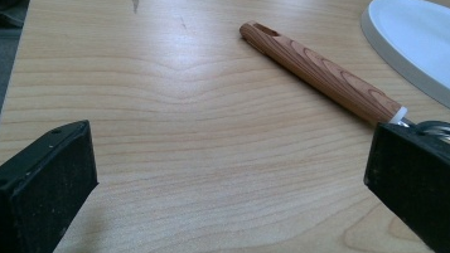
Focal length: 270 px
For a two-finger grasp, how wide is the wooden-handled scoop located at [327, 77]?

My estimate is 0.018 m.

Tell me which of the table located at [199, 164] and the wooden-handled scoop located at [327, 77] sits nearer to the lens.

I'd say the table.

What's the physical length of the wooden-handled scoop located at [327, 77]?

It comes to about 0.117 m.

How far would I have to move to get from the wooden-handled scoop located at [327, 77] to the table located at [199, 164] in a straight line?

approx 0.106 m

